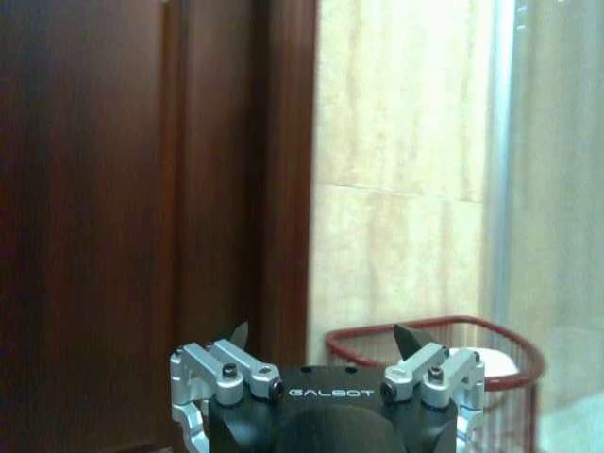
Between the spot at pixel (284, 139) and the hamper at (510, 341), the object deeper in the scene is the hamper at (510, 341).
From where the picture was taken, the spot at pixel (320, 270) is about 21.5 inches away.
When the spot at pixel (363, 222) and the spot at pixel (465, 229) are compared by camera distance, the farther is the spot at pixel (465, 229).
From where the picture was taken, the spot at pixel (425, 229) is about 25.3 inches away.
